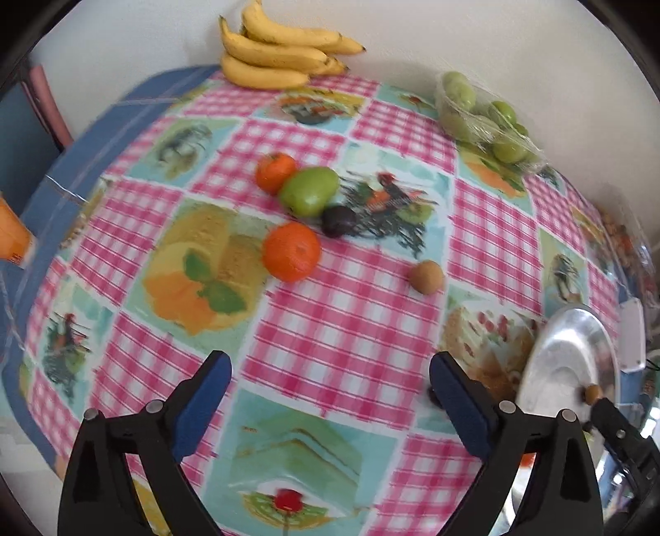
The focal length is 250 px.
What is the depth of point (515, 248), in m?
0.21
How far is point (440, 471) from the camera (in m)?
0.14
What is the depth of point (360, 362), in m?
0.17
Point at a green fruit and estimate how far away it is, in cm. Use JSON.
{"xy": [310, 189], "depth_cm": 17.9}
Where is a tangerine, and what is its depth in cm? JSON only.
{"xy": [292, 248], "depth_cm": 15.7}
